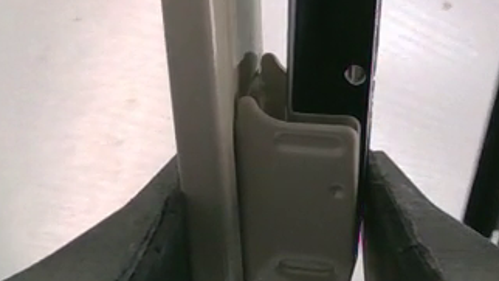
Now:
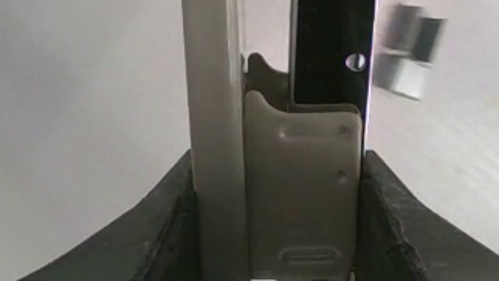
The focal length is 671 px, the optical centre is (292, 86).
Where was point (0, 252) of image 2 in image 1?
out of view
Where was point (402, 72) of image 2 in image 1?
hidden
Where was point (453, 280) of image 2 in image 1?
on the gripper
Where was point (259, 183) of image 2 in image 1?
moved
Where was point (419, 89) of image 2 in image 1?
hidden
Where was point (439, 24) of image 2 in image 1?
out of view
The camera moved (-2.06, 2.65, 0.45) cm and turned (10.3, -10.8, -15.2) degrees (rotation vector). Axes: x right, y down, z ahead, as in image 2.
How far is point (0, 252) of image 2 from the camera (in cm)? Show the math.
In image 1: out of view, so can't triangulate
Depth by eye ≈ 17.6 cm
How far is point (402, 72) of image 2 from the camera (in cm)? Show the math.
In image 1: hidden, so can't triangulate
Depth by eye ≈ 23.1 cm
